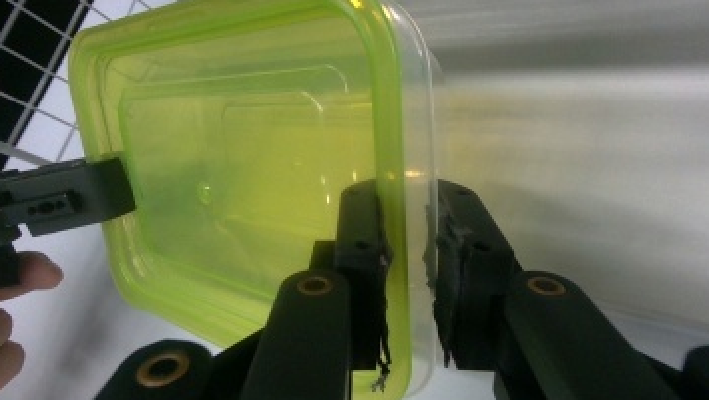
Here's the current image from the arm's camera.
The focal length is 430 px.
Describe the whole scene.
Black gripper jaws straddle the edge of a translucent plastic container with a yellow-green lid. Another black gripping piece holds the opposite side, with a person's fingers visible near it. A pale surface and part of a white wire grid are in the background.

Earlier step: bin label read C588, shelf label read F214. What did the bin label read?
It read C588.

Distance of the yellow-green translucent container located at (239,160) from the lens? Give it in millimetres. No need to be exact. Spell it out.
one hundred eighty-three millimetres

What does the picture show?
A close-up of black gripper jaws at the edge of a yellow-green and clear plastic container.

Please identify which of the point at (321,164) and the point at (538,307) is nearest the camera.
the point at (538,307)

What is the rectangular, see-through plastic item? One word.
Container

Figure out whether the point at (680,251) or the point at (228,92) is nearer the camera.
the point at (680,251)

